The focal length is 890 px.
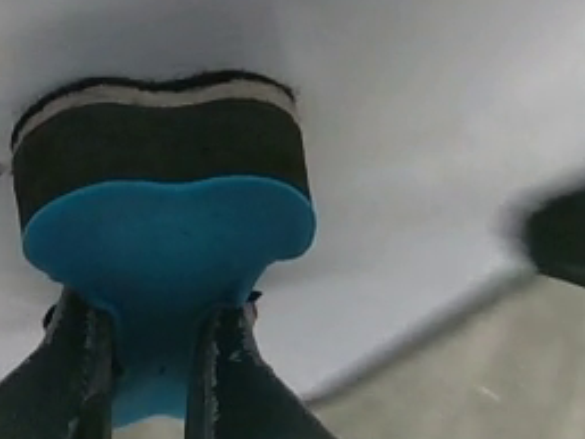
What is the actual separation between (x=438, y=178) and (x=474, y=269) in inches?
1.82

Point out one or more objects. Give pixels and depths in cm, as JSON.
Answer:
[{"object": "eraser", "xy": [165, 228], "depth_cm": 12.1}]

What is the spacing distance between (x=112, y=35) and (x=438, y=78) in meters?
0.046

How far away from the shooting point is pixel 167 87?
0.410 feet

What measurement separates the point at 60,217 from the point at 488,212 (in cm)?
8.9

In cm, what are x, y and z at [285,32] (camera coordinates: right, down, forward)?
(-0.1, -2.4, 11.4)

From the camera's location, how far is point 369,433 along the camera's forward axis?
289 millimetres

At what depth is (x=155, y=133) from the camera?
118 millimetres

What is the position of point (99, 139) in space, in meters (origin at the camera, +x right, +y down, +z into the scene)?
(-0.026, -0.011, 0.116)

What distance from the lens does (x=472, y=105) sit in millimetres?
137

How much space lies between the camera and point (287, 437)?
0.289ft

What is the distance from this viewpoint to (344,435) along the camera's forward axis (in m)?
0.284

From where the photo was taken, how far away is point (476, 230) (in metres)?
0.181

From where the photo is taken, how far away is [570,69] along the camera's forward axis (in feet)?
0.423

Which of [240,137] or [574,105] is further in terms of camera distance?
[574,105]

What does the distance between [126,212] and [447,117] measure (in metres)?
0.052

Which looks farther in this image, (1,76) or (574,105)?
(574,105)
